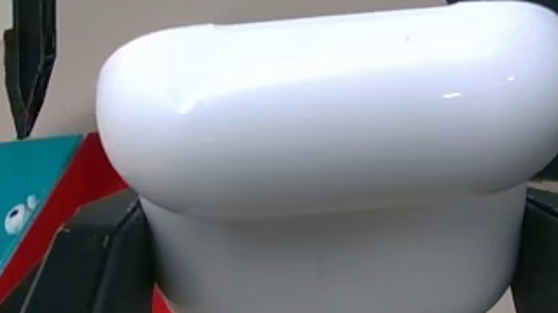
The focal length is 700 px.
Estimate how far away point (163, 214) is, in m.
0.09
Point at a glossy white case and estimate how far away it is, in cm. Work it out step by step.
Location: (329, 170)
Opposite edges: (141, 195), (550, 159)
Span in the image = √((550 − 141)² + (195 − 159)²) = 411 px
Actual span ≈ 4.4 cm
Distance from the camera = focal length × actual span ÷ span in the image = 700 × 4.4 ÷ 411 = 7.5 cm
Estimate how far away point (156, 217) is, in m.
0.09
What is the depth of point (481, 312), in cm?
9.2
